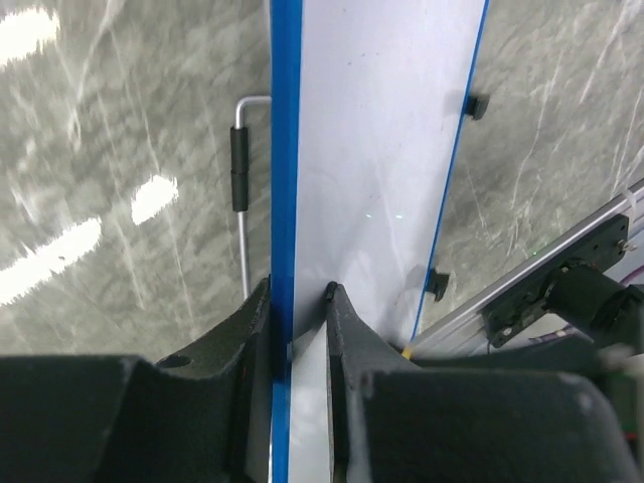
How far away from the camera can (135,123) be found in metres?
0.21

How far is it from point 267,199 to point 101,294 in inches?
4.80

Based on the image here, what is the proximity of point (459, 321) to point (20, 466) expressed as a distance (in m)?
0.42

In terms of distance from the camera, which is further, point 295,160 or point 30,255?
point 30,255

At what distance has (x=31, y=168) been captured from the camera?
8.02 inches

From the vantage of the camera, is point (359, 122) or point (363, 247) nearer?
point (359, 122)

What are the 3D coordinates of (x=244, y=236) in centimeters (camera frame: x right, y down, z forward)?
(-5.2, -0.5, 27.0)

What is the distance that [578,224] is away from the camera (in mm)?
420

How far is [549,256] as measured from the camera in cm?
41.9

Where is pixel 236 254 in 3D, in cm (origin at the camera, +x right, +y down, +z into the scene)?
(-5.8, 0.7, 27.4)

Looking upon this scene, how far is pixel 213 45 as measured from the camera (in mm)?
211

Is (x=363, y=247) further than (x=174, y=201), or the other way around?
(x=174, y=201)

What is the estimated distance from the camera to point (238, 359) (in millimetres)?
77

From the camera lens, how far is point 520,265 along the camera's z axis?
413 millimetres

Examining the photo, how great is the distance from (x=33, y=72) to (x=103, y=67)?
0.03m

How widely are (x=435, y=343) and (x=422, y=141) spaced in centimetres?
27.0

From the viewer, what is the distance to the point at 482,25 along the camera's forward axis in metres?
0.26

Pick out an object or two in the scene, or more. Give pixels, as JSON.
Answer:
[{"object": "wire stand", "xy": [239, 166]}]
